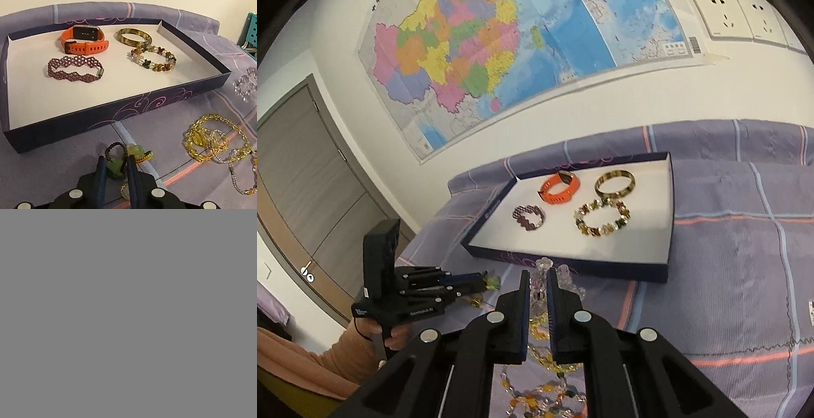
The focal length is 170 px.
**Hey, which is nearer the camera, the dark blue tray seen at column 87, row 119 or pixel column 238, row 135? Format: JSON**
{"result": "dark blue tray seen at column 87, row 119"}

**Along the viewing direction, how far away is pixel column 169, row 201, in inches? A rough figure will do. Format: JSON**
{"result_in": 3}

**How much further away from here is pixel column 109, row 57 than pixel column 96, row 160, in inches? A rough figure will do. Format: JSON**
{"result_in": 4}

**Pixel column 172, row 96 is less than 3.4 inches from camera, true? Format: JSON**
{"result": false}

